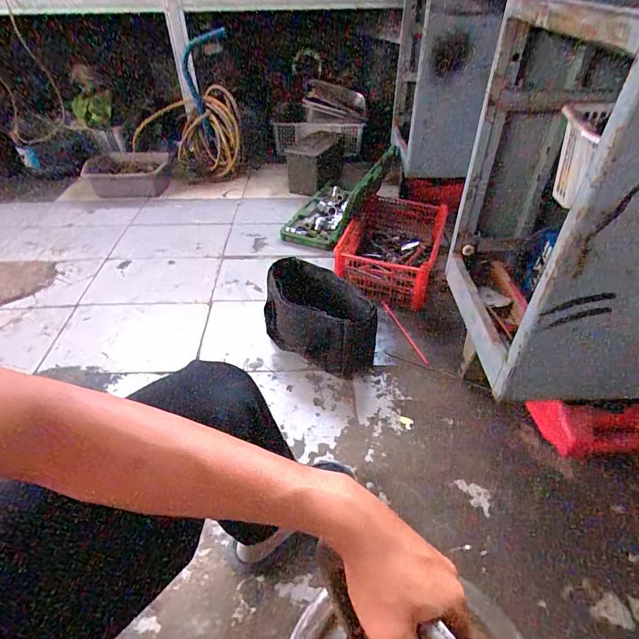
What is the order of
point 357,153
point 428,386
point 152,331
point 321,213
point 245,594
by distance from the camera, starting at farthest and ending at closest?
point 357,153 → point 321,213 → point 152,331 → point 428,386 → point 245,594

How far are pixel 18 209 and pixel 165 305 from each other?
770mm

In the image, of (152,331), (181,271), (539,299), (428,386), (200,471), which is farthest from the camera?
(181,271)

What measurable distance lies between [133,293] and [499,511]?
1.11m

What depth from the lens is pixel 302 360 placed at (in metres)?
1.03

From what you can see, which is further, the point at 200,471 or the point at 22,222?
the point at 22,222

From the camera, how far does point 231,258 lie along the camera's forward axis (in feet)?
4.54

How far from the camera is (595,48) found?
549 millimetres

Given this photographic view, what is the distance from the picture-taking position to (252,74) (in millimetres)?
1479

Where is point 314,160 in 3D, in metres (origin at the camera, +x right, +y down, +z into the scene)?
(-0.024, -0.727, 1.827)

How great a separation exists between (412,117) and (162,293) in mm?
916

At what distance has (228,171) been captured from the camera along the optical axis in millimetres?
1791

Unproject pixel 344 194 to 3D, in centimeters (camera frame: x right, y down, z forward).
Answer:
(9.8, -49.1, 157.5)

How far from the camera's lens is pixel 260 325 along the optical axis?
116.9 cm

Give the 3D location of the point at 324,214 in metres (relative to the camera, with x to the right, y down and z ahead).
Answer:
(0.020, -0.388, 1.487)

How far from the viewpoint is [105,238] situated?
4.472 ft

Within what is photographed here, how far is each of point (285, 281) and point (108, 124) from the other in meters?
1.28

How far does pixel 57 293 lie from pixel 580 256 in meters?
1.34

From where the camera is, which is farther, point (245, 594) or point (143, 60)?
point (143, 60)

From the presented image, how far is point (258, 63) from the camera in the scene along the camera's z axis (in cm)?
142.3

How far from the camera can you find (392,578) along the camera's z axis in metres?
0.26

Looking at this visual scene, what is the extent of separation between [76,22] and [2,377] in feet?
6.26

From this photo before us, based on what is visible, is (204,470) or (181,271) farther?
(181,271)
